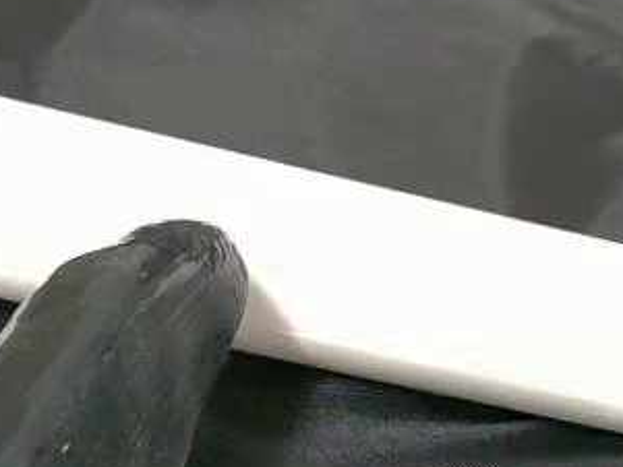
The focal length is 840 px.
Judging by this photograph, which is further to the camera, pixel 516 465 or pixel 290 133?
pixel 290 133

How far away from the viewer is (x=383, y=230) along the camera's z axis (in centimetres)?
11.9

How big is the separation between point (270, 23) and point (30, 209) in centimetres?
7.1

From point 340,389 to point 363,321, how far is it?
0.036ft

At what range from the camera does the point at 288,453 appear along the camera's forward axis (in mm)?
114

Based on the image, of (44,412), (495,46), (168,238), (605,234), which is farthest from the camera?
(495,46)

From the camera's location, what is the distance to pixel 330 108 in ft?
0.512

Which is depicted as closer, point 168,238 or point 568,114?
point 168,238

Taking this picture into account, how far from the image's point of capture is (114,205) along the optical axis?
0.118 m

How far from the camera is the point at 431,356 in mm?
111

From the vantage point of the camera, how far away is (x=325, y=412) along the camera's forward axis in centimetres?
11.6

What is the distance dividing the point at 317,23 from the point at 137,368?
11.2cm

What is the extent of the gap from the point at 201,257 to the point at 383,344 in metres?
0.031

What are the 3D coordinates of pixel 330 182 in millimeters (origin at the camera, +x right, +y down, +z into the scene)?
(3, -7, 122)

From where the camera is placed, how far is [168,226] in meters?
0.097

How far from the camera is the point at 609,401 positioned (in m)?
0.109

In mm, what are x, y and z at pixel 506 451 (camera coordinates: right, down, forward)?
(26, 29, 113)

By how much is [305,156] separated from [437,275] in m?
0.042

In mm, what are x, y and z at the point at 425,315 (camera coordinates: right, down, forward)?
(15, 11, 113)

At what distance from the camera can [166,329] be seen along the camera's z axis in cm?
8.2

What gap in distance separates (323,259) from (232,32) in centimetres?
6.9

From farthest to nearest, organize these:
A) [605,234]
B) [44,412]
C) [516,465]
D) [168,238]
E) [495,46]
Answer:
[495,46]
[605,234]
[516,465]
[168,238]
[44,412]
